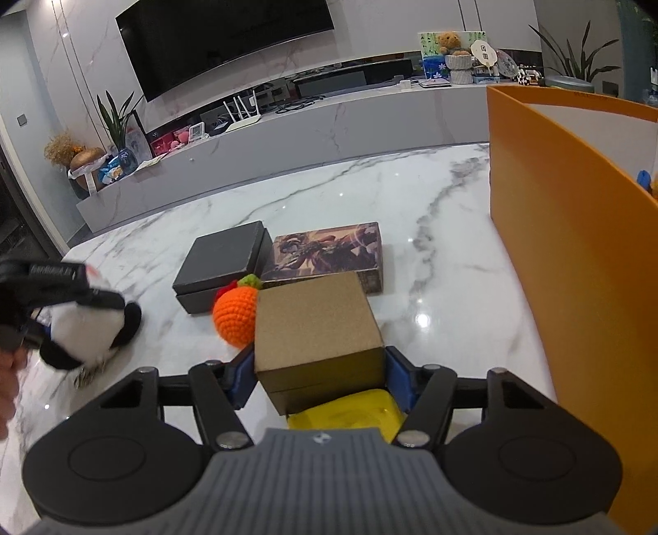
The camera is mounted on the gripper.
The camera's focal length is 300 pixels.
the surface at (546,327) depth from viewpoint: 0.4 feet.
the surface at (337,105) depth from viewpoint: 4.0 feet.
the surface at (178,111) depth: 4.5 feet.
